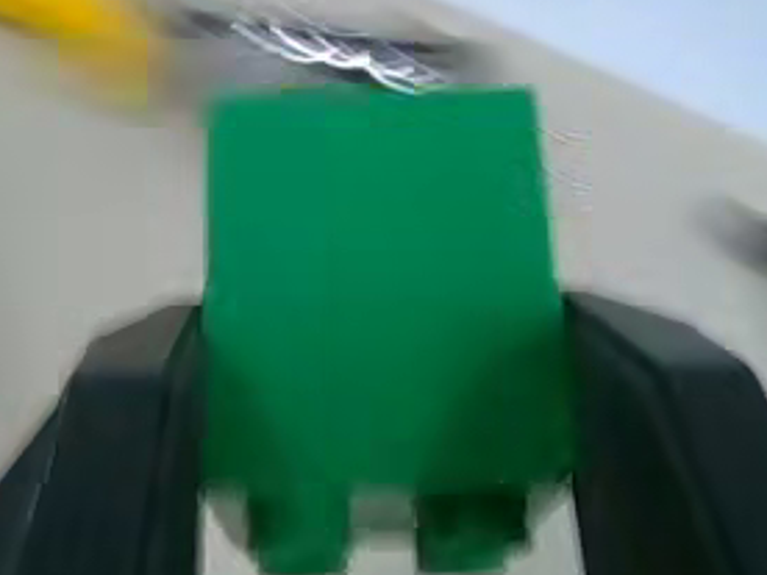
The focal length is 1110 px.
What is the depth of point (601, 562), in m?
0.08
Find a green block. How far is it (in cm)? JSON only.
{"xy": [384, 329], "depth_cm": 9.5}
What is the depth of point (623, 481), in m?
0.08
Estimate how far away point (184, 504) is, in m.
0.07
